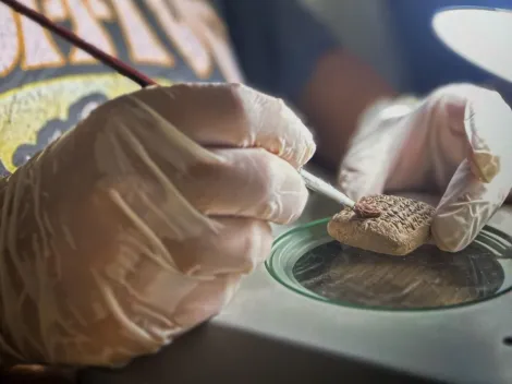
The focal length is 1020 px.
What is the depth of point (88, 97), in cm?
47.3
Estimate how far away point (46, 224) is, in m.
0.344
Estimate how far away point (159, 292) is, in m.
0.345
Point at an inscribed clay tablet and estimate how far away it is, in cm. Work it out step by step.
Location: (385, 227)
Edges: (327, 230), (430, 222)
Span in pixels = √((430 - 327)² + (230 - 222)²) = 103 px
Actual span ≈ 4.0 cm
Distance = focal length × actual span / span in pixels = 1020 × 4.0 / 103 = 39.6 cm
